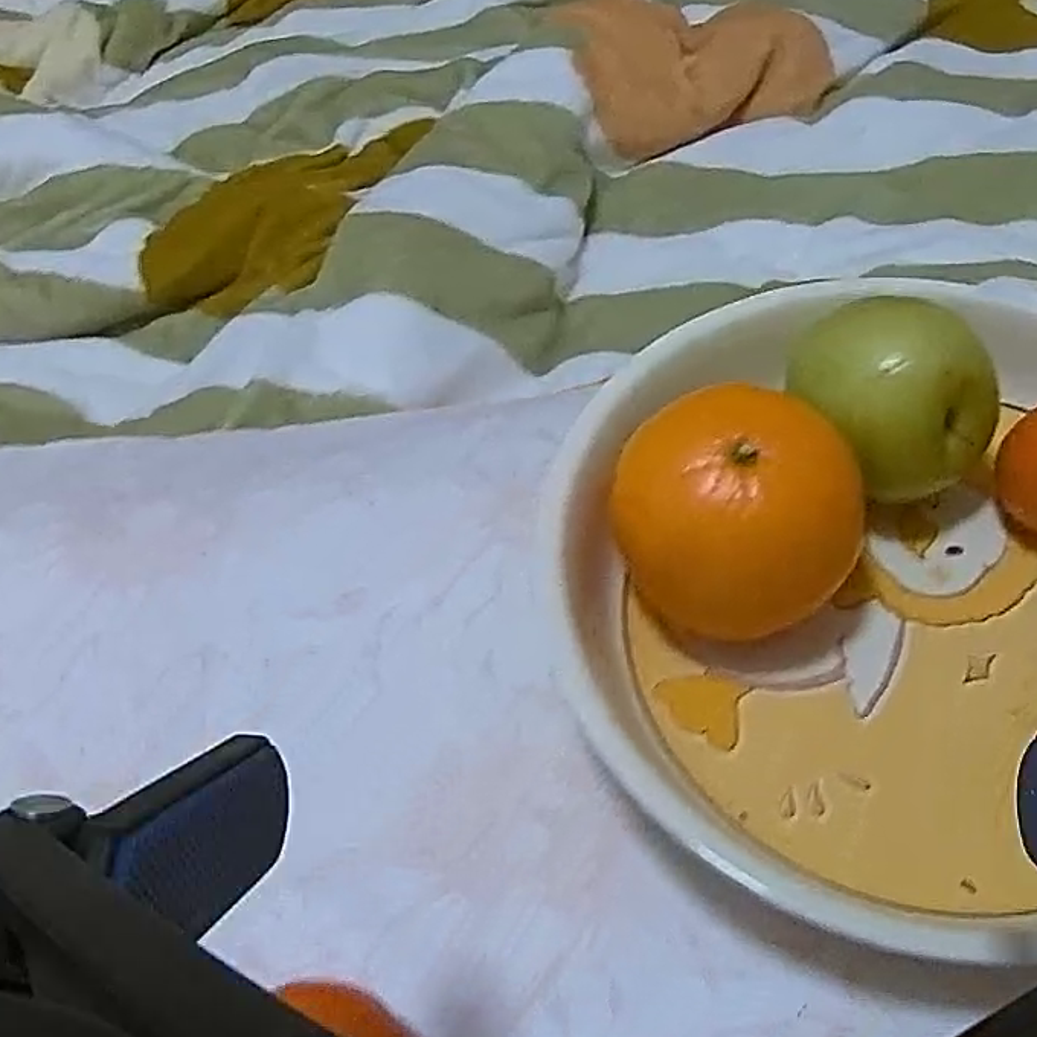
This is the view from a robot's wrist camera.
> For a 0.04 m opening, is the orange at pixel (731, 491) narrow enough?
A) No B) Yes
A
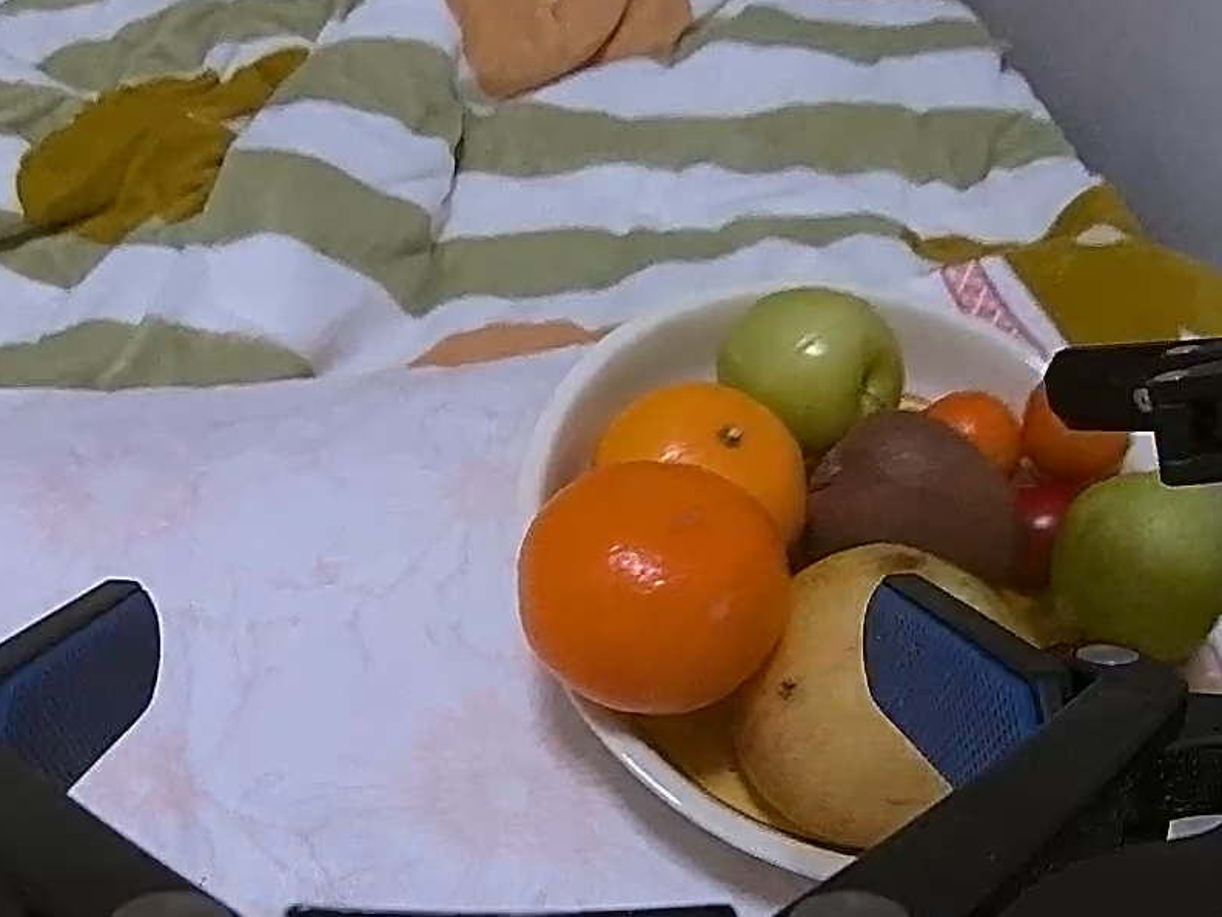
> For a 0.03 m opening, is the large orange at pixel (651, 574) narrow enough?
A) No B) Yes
A
